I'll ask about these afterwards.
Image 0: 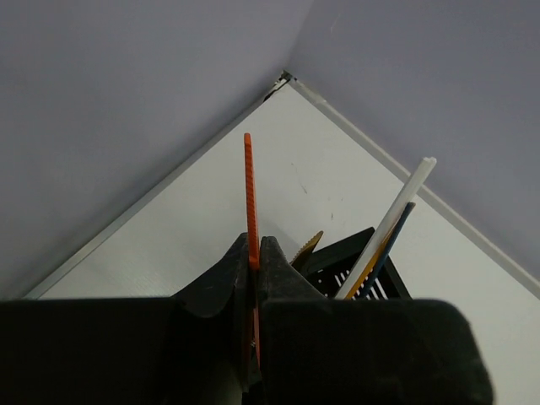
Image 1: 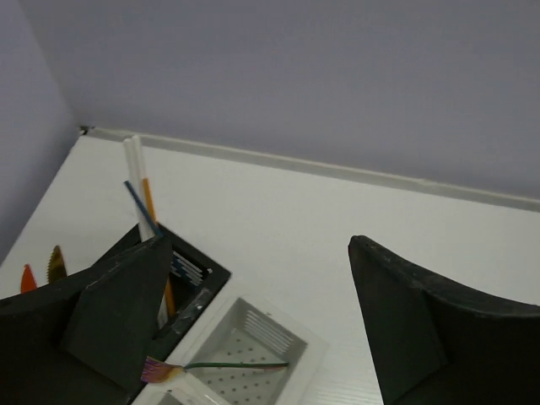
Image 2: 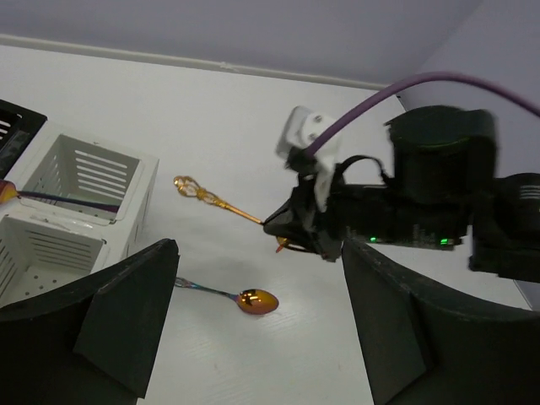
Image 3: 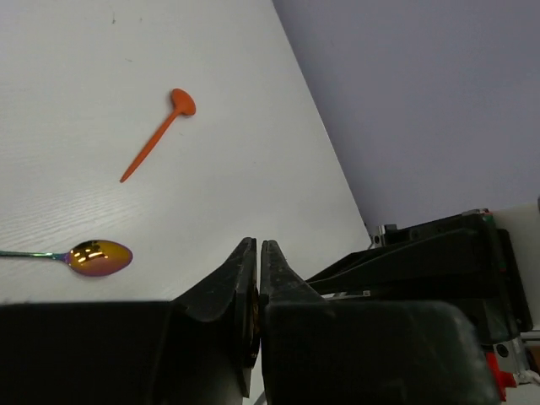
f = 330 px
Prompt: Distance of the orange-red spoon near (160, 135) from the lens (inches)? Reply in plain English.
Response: The scene depth at the orange-red spoon near (160, 135) is 15.9 inches.

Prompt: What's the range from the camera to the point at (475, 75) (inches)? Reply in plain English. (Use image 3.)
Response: The distance from the camera to the point at (475, 75) comes out to 25.0 inches.

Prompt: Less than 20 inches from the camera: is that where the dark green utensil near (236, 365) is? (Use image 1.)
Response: Yes

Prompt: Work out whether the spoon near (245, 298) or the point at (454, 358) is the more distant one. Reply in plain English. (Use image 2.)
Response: Between the spoon near (245, 298) and the point at (454, 358), the one lying at greater depth is the spoon near (245, 298).

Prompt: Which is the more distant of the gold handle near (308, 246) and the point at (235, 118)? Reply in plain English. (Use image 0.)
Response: Of the gold handle near (308, 246) and the point at (235, 118), the one farther from the camera is the point at (235, 118).

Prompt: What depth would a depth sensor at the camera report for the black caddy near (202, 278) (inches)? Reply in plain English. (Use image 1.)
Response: In camera coordinates, the black caddy near (202, 278) has a depth of 12.7 inches.

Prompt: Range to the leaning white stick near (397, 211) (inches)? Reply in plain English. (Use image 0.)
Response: The z-distance from the camera to the leaning white stick near (397, 211) is 10.5 inches.

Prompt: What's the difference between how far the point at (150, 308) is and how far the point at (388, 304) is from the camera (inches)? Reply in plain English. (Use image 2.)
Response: The difference in camera distance, the point at (150, 308) minus the point at (388, 304), is 0.9 inches.

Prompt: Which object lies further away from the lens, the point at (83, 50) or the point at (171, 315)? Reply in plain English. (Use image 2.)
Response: When the point at (83, 50) and the point at (171, 315) are compared by camera distance, the farther is the point at (83, 50).

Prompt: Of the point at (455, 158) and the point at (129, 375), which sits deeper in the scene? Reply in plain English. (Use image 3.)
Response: In terms of distance to the camera, between the point at (455, 158) and the point at (129, 375) the larger belongs to the point at (455, 158).

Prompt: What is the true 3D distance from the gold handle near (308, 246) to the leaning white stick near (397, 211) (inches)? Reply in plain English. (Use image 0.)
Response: The direct distance between the gold handle near (308, 246) and the leaning white stick near (397, 211) works out to 3.4 inches.

